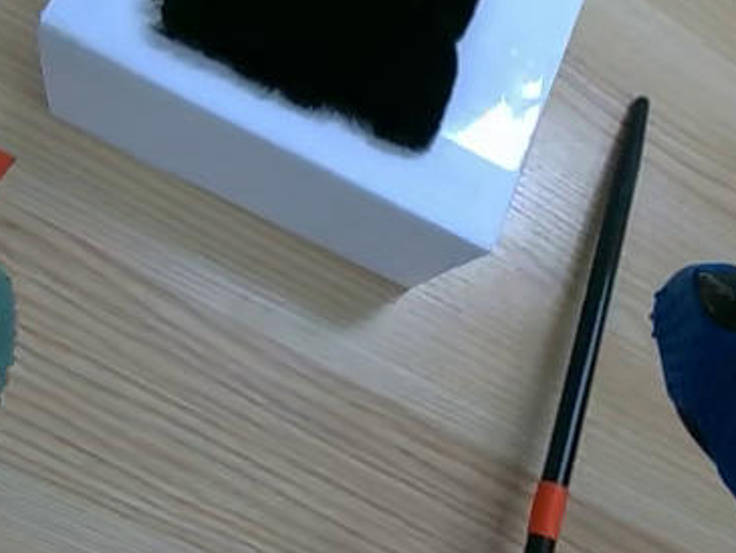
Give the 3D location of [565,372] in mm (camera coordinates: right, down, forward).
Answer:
(88, 43, 348)

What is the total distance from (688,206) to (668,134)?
1.49 inches

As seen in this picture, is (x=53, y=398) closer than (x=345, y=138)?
No

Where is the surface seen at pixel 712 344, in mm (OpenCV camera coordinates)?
(42, 8, 95)

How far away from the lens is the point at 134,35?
0.231 metres

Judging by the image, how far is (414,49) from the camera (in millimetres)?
248

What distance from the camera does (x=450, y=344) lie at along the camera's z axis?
33.3 cm

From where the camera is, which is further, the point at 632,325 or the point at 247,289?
the point at 632,325

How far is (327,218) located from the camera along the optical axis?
28.5 centimetres

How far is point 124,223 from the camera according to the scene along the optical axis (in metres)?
0.298

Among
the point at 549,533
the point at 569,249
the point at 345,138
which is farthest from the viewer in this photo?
the point at 569,249

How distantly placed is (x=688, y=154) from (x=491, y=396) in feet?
0.547

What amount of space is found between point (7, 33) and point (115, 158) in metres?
0.060

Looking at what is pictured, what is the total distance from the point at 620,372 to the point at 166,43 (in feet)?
0.793

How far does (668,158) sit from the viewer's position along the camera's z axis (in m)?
0.386

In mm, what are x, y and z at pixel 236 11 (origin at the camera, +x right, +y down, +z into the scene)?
(-39, -79, 236)

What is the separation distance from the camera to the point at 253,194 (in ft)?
0.950

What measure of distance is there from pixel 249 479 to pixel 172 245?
0.304 feet

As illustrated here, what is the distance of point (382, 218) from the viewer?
0.263 metres

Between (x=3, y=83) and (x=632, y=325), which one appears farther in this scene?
(x=632, y=325)

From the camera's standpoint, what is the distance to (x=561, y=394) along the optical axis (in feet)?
1.065

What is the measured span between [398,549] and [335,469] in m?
0.041

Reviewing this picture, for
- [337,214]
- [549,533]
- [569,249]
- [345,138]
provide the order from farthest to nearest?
1. [569,249]
2. [549,533]
3. [337,214]
4. [345,138]
